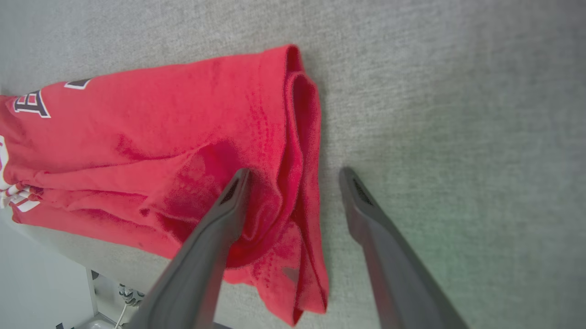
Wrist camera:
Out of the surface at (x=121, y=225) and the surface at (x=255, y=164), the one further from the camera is the surface at (x=121, y=225).
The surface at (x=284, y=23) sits 94 millimeters from the camera.
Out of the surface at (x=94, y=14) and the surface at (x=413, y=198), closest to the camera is the surface at (x=413, y=198).
